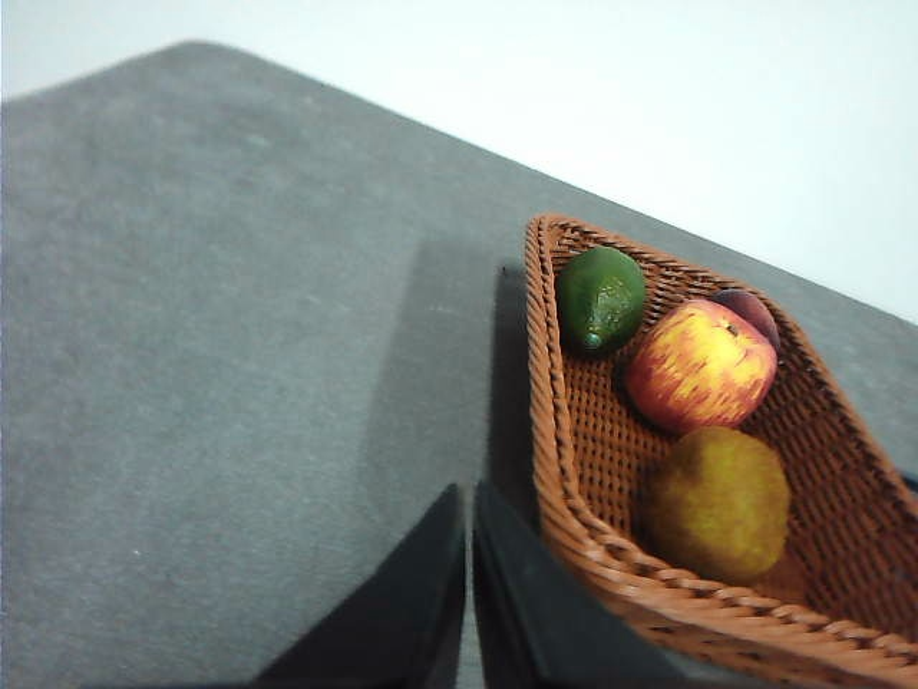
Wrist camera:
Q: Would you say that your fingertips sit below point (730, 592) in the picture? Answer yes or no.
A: No.
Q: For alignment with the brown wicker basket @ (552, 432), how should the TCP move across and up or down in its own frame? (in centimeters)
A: The gripper should go 3.0 cm right and 4.6 cm down.
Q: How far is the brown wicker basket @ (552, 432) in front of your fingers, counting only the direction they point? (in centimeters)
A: 11.3 cm more.
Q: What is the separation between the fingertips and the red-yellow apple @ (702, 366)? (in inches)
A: 9.4 in from the fingertips.
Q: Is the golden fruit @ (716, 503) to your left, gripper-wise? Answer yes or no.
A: No.
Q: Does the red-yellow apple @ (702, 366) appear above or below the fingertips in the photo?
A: The red-yellow apple @ (702, 366) appears above the fingertips in the photo.
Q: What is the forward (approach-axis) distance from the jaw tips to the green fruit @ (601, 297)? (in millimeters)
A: I'd say 252 mm.
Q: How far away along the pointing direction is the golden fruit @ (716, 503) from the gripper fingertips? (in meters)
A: Roughly 0.118 m.
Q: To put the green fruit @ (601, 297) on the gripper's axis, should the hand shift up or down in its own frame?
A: In the gripper frame, the vertical direction toward the green fruit @ (601, 297) is down.
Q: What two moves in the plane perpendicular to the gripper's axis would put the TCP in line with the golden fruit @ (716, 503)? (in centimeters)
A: In the end effector's frame, pointing the fingers straight at the golden fruit @ (716, 503) calls for a shift of 9.8 cm right and 8.0 cm down.
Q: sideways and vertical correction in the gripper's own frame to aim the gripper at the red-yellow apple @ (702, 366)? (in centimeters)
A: The sideways and vertical offset from the gripper's axis to the red-yellow apple @ (702, 366) is 11.6 cm right and 5.5 cm down.
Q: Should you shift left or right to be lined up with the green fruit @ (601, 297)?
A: The answer is right.
